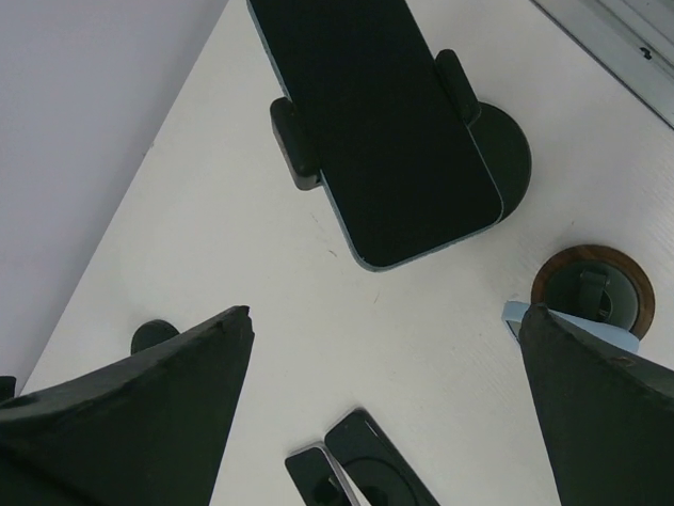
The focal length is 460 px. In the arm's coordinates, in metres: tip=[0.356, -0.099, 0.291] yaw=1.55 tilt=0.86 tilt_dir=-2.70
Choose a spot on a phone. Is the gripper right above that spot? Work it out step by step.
Phone: pixel (373, 463)
Spot straight below the gripper: (534, 231)
Offset right in the picture: about -0.158 m
Offset up in the picture: about -0.258 m
Picture right, in the arm's axes = (cos(yaw), sin(yaw)) = (cos(1.55), sin(1.55)) = (0.021, 1.000)
Picture up, in the arm's axes = (-sin(yaw), cos(yaw)) = (-1.000, 0.021)
Move = offset right * picture right + offset up * picture up = -0.158 * (0.021, 1.000) + (-0.258) * (-1.000, 0.021) = (0.255, -0.163) m
Goal = tip + move = (0.356, -0.099) + (0.255, -0.163) = (0.611, -0.262) m
Distance to move = sqrt(0.255^2 + (-0.163)^2) = 0.303 m
Lined up (within 0.02 m)? 0.303 >= 0.02, so no
